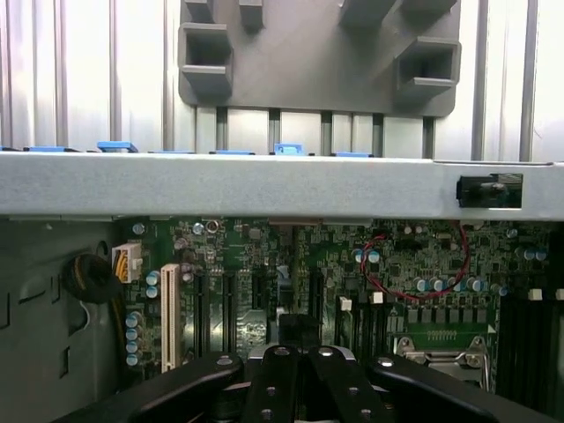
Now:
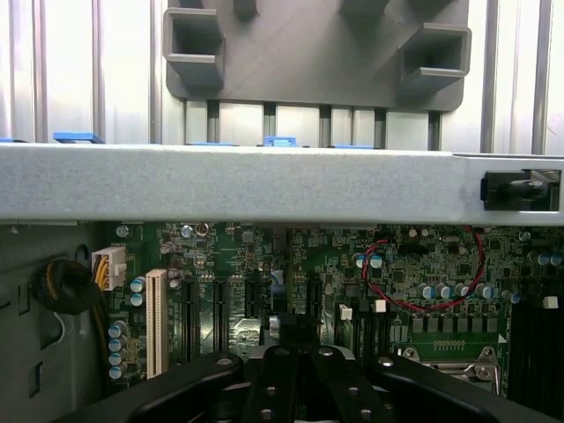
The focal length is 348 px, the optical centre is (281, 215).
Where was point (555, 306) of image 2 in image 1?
[539, 298]
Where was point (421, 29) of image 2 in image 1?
[415, 41]
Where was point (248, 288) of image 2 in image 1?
[255, 281]
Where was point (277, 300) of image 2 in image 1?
[283, 292]
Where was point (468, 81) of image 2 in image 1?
[459, 89]
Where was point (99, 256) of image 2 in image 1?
[118, 252]
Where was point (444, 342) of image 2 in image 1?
[437, 332]
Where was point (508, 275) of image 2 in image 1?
[496, 269]
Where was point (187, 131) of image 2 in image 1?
[197, 135]
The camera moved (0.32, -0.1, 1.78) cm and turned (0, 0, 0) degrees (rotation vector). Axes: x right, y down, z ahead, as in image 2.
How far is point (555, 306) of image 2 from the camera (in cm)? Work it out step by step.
In image 1: (539, 298)
Lens distortion: small
Without the rotation = (539, 298) rotated by (0, 0, 0) degrees = (539, 298)
Disparity in x = 539 - 555 = -16 px
Pixels from centre = 539 - 281 = 258 px
Depth = (focal length * move right - pixels from centre * move ahead) / disparity = (348 * 0.32 - 258 * 1.78) / (-16) = (111.36 - 459.24) / (-16) = -347.88 / (-16) = 21.7 cm
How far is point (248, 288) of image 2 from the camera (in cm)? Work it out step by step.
In image 1: (255, 281)
Lens distortion: small
Without the rotation = (255, 281) rotated by (0, 0, 0) degrees = (255, 281)
Disparity in x = 255 - 248 = 7 px, too small to triangulate
Depth: about 23.1 cm
